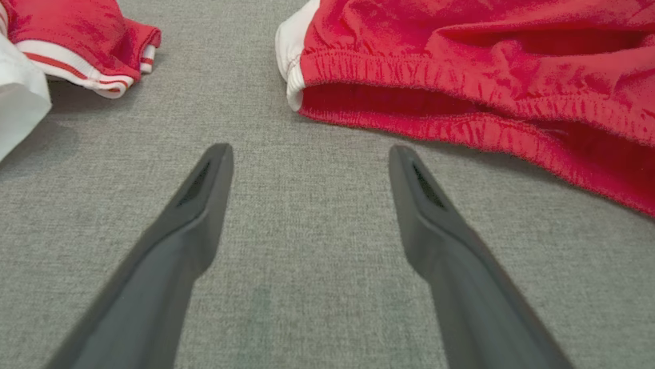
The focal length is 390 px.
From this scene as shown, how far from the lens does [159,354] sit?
0.221ft

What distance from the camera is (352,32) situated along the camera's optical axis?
0.623ft

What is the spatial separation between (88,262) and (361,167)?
120mm

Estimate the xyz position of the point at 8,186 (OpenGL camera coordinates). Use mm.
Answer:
(-144, -2, -165)

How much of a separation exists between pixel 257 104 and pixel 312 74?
41mm

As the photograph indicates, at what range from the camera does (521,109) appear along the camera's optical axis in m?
0.180

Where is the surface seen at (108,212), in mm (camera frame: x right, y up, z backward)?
(-93, -12, -161)

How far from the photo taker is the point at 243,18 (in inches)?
10.10

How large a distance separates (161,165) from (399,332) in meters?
0.123

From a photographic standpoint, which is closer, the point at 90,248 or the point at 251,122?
the point at 90,248

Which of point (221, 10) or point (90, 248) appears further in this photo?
point (221, 10)

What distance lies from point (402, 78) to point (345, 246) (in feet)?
0.265

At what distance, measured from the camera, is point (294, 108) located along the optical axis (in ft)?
0.620

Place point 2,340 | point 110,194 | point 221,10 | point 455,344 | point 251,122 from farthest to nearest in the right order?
1. point 221,10
2. point 251,122
3. point 110,194
4. point 2,340
5. point 455,344

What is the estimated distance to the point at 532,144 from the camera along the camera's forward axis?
0.178 m

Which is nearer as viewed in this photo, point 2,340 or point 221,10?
point 2,340

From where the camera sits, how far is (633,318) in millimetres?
153

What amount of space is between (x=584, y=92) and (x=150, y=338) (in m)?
0.196

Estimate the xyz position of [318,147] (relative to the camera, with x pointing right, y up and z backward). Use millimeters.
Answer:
(-4, 18, -187)

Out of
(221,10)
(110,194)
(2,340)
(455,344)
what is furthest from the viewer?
(221,10)

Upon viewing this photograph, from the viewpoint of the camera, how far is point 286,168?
17.9 cm

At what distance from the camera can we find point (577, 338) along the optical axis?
149 mm

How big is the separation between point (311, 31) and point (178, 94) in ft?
0.264
